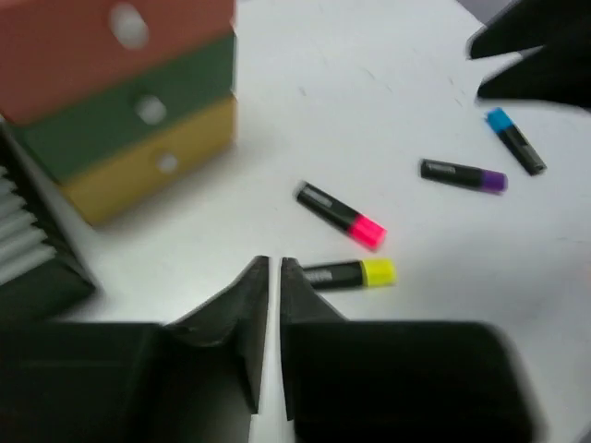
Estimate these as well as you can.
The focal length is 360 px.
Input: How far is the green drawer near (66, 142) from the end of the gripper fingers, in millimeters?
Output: 213 mm
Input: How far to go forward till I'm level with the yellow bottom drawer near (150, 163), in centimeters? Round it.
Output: 18 cm
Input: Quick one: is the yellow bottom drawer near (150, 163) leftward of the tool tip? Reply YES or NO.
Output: YES
